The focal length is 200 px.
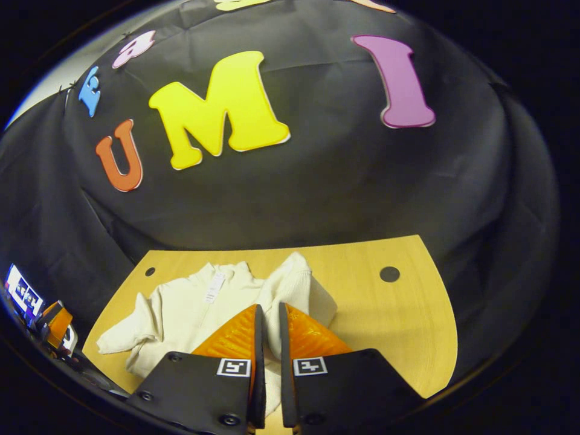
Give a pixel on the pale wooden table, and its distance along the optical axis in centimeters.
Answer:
(397,320), 31.0 centimeters

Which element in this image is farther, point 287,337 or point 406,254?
point 406,254

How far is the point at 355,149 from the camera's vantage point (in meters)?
0.413

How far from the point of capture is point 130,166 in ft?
1.687

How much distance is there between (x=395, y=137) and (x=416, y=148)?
6.6 centimetres

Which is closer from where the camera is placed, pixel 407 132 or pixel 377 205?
pixel 407 132

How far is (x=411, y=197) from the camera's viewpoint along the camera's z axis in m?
0.456

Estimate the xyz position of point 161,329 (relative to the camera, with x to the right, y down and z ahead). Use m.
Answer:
(-0.337, 0.343, 0.350)

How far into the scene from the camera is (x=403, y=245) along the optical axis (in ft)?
1.636

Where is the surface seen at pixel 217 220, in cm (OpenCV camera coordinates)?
(-23.2, 0.9, 59.5)

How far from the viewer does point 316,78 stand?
322 millimetres

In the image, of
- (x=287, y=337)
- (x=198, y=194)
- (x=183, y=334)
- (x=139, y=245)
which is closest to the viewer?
(x=287, y=337)

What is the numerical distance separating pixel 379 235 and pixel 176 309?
64.9 centimetres

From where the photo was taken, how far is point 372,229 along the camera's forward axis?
53.9 cm

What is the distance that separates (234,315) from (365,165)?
0.511m

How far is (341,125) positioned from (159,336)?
2.438 feet

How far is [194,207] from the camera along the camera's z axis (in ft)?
1.904

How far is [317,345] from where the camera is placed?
7.9 centimetres
